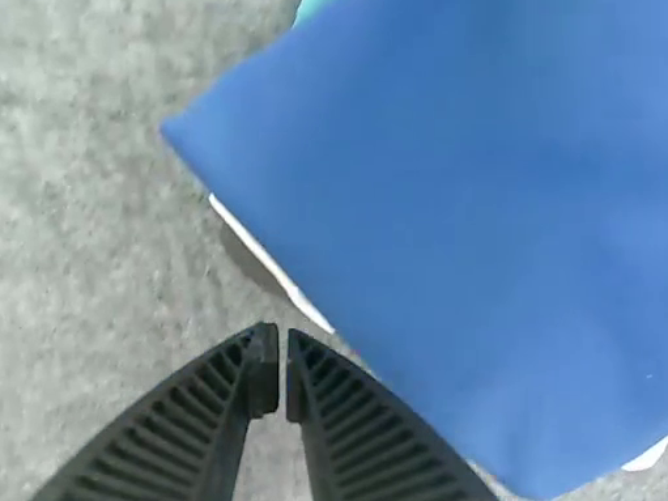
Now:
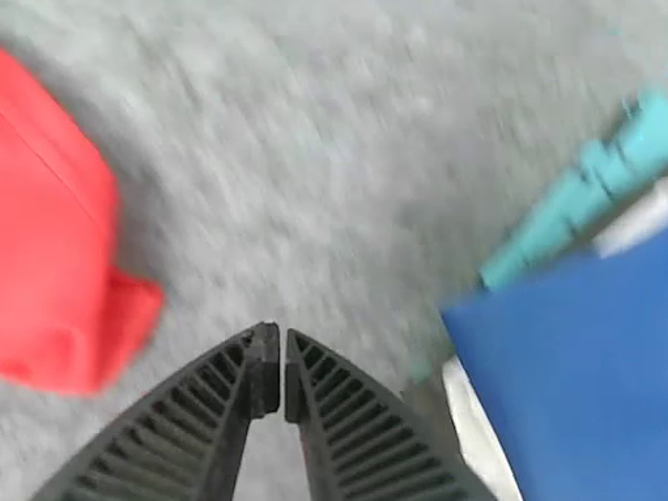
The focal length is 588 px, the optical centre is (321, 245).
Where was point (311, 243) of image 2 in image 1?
[54, 103]
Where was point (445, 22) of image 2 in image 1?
out of view
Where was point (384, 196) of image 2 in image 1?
[119, 13]
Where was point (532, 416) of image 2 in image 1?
[287, 222]
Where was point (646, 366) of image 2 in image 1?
[428, 112]
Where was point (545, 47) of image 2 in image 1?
out of view
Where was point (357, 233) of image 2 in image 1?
[104, 71]
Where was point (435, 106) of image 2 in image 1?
out of view
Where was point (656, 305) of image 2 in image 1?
[424, 27]
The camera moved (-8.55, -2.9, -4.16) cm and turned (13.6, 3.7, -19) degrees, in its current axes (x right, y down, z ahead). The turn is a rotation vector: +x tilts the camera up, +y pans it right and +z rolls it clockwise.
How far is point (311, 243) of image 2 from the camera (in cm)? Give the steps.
In image 1: (54, 103)
Lens distortion: small
Corrected for the turn = (54, 103) rotated by (-13.6, -3.7, 19) degrees = (59, 158)
Disparity in x = 59 − 311 = -252 px
Pixels from centre = 59 − 321 = -262 px
Depth = (focal length × move right − pixels from centre × move ahead) / disparity = (588 × (-8.55) − (-262) × (-4.16)) / (-252) = (-5027.4 − 1089.92) / (-252) = -6117.32 / (-252) = 24.3 cm
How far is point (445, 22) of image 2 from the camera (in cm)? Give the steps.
In image 1: out of view, so can't triangulate
Depth by eye ≈ 25.4 cm
